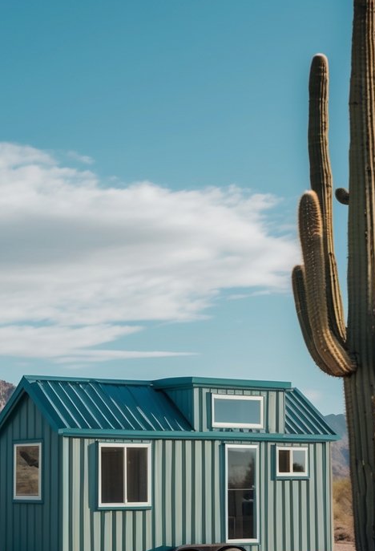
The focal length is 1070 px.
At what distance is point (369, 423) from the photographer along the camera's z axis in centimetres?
1105

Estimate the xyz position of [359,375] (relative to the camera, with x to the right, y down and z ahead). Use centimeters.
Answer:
(177, 103, 1110)

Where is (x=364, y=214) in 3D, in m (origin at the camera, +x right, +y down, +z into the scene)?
(1.87, -0.64, 11.35)

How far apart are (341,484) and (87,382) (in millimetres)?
23568

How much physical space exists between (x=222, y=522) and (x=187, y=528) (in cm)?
73

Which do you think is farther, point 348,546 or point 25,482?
point 348,546

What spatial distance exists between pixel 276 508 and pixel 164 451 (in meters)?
2.64

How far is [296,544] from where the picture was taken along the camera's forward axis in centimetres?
1996

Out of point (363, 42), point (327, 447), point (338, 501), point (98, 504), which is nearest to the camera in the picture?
point (363, 42)

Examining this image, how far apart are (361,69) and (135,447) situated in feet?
29.0

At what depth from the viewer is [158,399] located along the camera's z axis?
19626 millimetres

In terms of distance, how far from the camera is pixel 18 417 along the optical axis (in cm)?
1894

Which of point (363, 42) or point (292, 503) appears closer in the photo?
point (363, 42)

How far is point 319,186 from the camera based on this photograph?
12.0 metres

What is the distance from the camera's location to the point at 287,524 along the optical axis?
65.2 ft

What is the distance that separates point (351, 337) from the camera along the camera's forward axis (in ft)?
36.9

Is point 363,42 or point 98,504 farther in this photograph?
point 98,504

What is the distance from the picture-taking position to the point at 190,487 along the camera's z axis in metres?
18.8

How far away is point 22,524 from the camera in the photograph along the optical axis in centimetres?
1817

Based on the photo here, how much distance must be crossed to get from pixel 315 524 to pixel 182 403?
362 centimetres

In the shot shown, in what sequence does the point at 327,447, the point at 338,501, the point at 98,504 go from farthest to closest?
the point at 338,501
the point at 327,447
the point at 98,504

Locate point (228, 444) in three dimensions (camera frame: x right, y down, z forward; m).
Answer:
(0.74, 3.05, 19.40)

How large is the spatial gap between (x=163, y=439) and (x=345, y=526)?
627 inches
